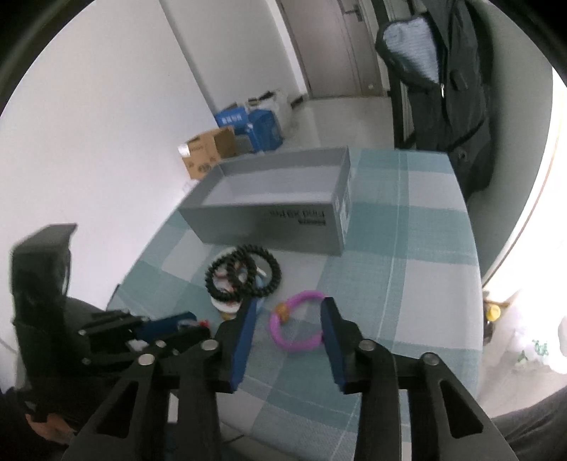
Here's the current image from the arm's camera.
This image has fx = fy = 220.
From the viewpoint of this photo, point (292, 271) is 20.3 cm away.
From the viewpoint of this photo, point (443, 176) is 22.4 cm away.
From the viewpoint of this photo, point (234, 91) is 126.3 cm away.
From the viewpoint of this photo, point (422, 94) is 26.6 cm away.
